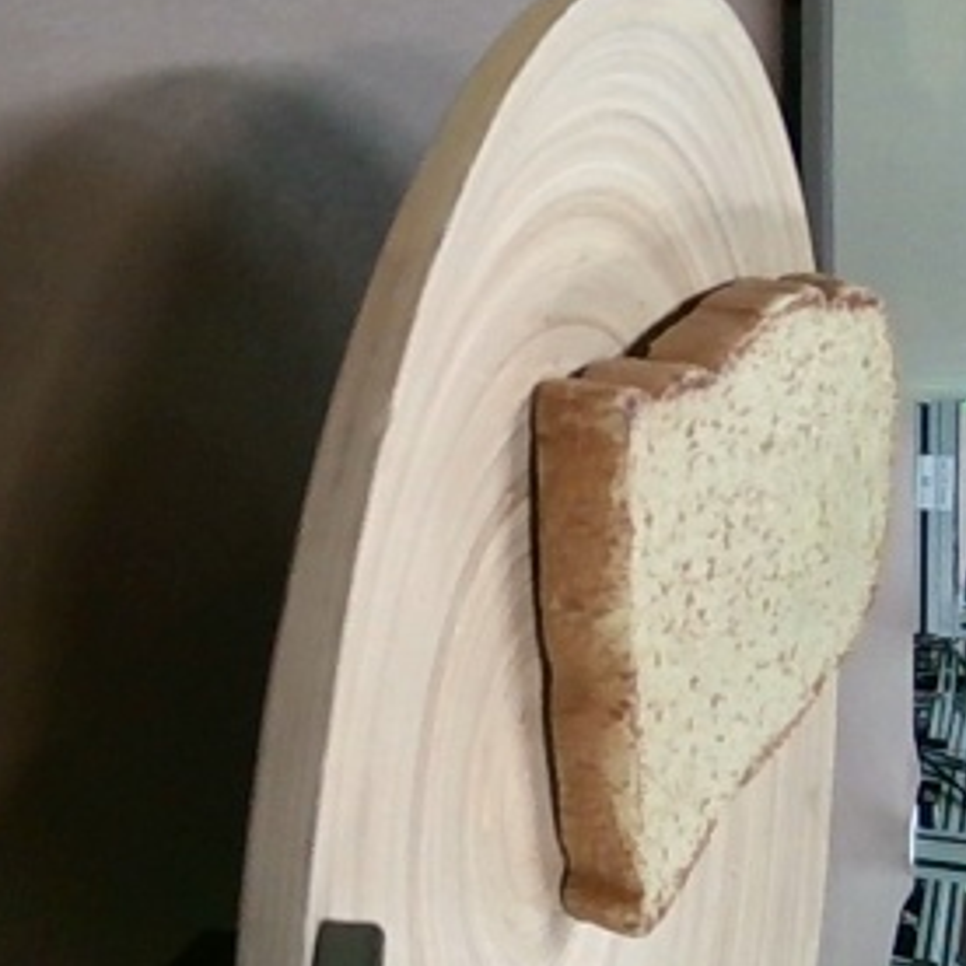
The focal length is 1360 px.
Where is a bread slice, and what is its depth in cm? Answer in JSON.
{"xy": [712, 470], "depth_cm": 24.1}
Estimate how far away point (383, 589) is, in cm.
16.9
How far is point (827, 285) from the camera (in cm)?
28.2
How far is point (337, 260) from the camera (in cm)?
26.0
